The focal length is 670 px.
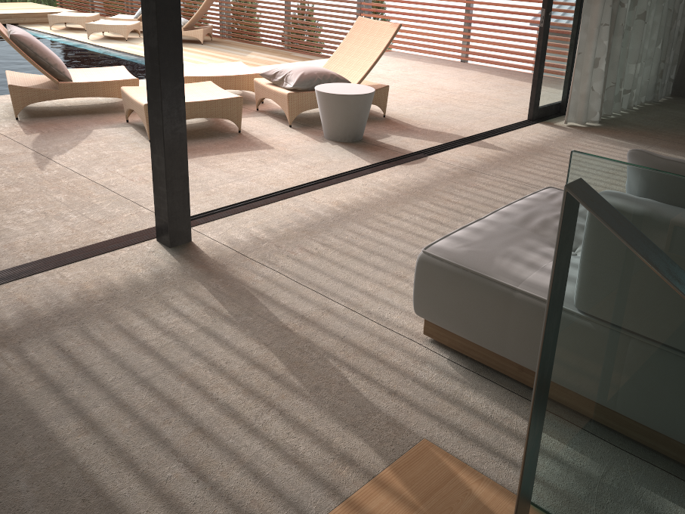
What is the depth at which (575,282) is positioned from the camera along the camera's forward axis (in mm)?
1559

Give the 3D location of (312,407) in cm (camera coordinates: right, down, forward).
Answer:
(-10, 48, 220)

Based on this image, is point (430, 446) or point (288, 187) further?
point (288, 187)

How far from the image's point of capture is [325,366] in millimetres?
2401

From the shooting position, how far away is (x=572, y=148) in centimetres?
515

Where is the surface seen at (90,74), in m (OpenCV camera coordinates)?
(-2.27, -1.64, 5.93)

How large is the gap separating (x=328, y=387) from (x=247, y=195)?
1.96 m

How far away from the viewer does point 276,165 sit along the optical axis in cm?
457

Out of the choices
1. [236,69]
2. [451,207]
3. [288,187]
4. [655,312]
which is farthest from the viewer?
[236,69]

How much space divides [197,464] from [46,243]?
1.82 m

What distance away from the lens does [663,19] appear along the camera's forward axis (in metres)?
6.47

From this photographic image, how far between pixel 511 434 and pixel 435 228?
1626mm

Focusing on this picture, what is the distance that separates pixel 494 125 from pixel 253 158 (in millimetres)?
2328

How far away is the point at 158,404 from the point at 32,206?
6.73 feet

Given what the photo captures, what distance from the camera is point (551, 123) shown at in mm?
5899

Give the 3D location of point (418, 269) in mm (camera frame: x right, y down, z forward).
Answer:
(276, 44, 2447)

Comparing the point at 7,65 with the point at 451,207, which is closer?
the point at 451,207

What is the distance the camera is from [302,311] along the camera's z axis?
9.01ft

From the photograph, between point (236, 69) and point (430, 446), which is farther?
point (236, 69)

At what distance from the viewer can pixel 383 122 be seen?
228 inches

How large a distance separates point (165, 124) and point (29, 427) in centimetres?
145

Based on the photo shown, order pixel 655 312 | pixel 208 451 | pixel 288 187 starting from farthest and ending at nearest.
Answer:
1. pixel 288 187
2. pixel 208 451
3. pixel 655 312

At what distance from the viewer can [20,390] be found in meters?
2.24
